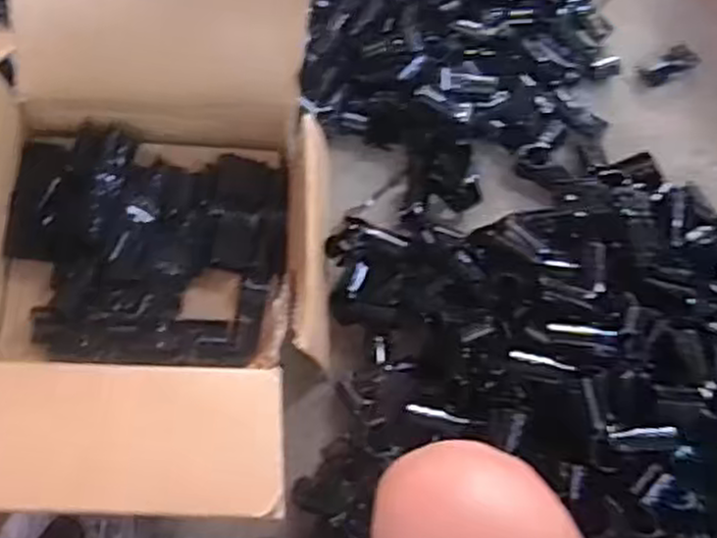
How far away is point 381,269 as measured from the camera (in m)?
0.903

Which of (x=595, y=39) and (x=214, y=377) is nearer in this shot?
(x=214, y=377)

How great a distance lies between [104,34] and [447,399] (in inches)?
20.28

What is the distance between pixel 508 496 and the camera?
1.382 feet

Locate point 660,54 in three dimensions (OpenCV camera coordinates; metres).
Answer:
(0.408, -0.303, 1.099)

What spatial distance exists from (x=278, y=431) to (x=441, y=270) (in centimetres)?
28.5

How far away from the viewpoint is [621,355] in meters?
0.729

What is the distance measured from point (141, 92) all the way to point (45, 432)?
14.99 inches

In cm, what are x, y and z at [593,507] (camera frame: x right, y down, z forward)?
(19.1, 19.8, 70.1)

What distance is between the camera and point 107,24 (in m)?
0.750

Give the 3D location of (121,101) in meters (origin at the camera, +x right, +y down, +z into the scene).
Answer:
(-0.270, -0.189, 0.796)

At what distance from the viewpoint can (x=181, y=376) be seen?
2.248ft

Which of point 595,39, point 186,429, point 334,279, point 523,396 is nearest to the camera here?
point 186,429

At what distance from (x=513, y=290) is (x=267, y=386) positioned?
0.269 metres

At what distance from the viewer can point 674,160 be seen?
3.523ft

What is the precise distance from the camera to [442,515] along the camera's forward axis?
41.2cm

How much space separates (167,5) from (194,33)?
1.69 inches

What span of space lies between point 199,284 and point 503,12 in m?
0.577

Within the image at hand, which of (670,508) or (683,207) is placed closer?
(670,508)

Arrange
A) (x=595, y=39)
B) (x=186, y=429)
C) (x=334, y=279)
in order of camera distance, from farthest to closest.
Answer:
(x=595, y=39) → (x=334, y=279) → (x=186, y=429)

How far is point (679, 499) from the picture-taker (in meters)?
0.695

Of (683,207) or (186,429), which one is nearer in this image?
(186,429)

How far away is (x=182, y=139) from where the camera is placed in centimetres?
83.1
